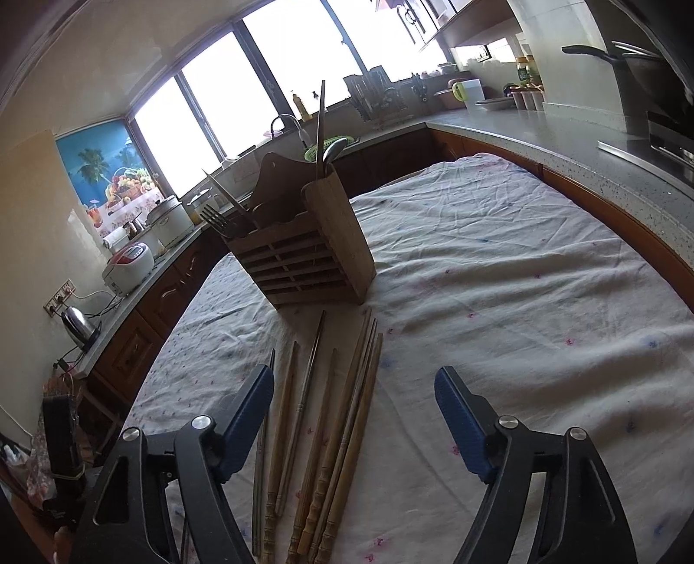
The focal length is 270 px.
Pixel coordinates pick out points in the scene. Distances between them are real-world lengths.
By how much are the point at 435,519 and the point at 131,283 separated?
1.503m

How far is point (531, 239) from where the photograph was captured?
248 millimetres

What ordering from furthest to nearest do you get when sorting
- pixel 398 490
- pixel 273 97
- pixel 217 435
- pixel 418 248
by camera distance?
pixel 273 97 → pixel 418 248 → pixel 398 490 → pixel 217 435

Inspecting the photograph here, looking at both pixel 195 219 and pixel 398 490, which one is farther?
pixel 195 219

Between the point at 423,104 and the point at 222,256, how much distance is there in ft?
5.162

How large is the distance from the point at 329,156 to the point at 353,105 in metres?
1.447

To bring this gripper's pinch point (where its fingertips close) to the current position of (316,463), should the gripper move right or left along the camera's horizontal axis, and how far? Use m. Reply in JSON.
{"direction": "left", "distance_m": 0.028}

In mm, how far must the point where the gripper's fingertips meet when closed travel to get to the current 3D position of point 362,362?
104

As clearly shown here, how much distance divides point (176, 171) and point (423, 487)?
2707 mm

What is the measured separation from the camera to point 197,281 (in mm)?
1328

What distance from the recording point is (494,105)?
76.7cm

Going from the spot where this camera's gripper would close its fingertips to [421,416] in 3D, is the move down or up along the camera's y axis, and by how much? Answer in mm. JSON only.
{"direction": "down", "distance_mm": 46}

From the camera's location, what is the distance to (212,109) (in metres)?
1.546

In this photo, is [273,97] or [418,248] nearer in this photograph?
[418,248]

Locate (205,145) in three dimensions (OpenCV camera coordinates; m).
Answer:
(-1.235, -1.283, 1.728)

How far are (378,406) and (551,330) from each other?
14.9 cm

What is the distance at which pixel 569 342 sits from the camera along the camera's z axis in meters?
0.150

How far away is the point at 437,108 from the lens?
4.156ft

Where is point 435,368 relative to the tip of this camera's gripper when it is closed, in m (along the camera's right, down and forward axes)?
(0.063, 0.018, 0.064)

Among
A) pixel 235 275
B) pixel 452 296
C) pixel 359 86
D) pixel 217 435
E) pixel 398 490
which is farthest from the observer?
pixel 359 86

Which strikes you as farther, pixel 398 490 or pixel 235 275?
pixel 235 275

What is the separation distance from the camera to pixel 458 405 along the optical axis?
84 mm

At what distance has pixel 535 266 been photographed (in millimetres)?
215

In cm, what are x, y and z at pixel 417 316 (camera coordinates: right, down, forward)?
(6.1, 1.7, 24.3)

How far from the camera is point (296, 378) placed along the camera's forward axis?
24.8cm

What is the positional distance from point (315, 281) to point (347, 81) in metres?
1.671

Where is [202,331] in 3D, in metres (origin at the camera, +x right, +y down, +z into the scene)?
(-0.264, 0.059, 0.417)
